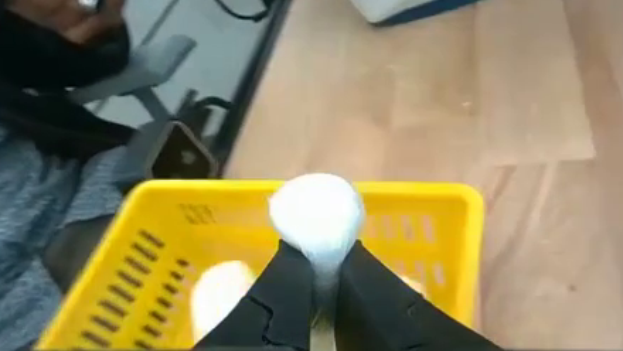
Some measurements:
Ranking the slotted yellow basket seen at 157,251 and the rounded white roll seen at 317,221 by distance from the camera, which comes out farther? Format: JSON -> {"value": "slotted yellow basket"}
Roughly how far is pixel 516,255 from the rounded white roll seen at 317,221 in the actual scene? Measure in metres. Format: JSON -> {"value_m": 0.120}
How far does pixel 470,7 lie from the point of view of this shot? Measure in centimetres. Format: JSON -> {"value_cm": 30.4}
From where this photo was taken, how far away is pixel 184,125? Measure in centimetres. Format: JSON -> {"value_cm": 26.1}
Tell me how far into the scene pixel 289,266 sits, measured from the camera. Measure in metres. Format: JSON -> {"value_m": 0.087}
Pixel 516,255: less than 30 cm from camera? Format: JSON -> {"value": true}
